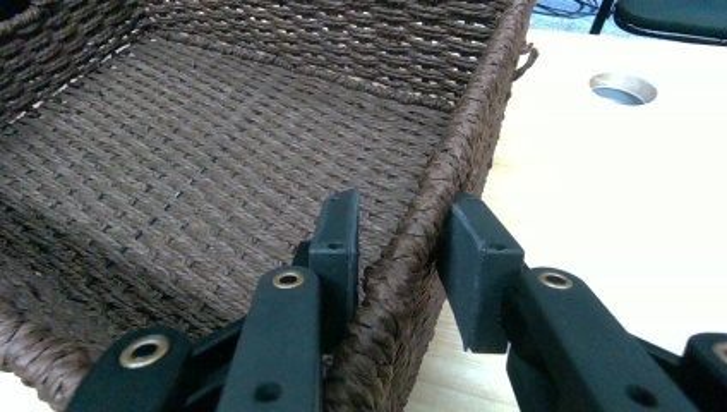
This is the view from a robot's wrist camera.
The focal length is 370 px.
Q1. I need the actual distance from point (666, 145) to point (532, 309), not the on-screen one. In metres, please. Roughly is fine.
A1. Just about 0.27 m.

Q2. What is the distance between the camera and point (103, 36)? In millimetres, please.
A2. Close to 352 mm.

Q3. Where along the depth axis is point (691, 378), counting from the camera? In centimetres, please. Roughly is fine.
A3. The depth is 6 cm.

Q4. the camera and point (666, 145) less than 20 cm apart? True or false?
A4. False.

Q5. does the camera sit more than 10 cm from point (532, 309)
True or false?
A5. False.

